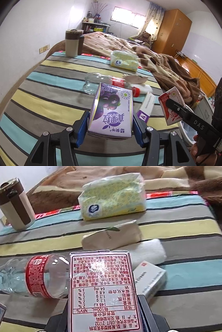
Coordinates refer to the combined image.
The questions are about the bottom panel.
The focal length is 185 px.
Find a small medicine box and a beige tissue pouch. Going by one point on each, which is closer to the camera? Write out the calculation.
Small medicine box: pixel (149, 279), depth ≈ 20.5 cm
Beige tissue pouch: pixel (112, 236), depth ≈ 25.5 cm
Compare the depths: 20.5 < 25.5
Closer: small medicine box
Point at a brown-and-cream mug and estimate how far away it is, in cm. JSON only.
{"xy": [13, 203], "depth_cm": 39.0}
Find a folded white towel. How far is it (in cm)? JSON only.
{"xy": [154, 250], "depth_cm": 24.1}
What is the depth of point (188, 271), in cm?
22.2
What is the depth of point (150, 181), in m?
0.559
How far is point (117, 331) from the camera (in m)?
0.081
